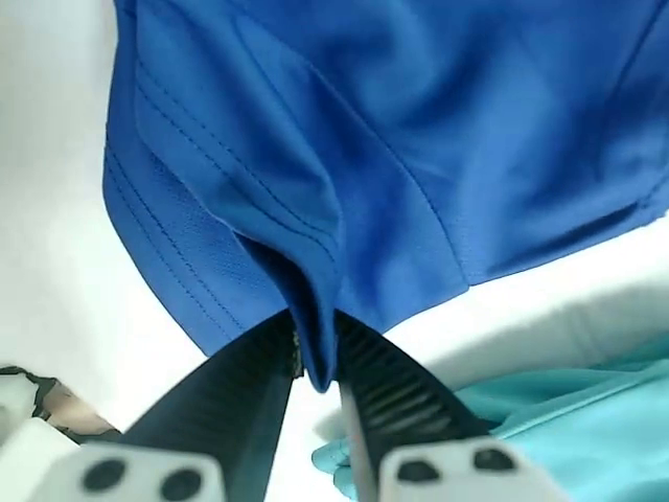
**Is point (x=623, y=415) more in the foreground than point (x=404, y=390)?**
nope

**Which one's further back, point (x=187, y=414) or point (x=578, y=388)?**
point (x=578, y=388)

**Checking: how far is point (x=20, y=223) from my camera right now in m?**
0.176 m

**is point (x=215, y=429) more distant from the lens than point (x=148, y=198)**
nope

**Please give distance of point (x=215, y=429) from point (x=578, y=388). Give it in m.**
0.137 m

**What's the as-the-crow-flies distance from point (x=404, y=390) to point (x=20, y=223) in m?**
0.159 m

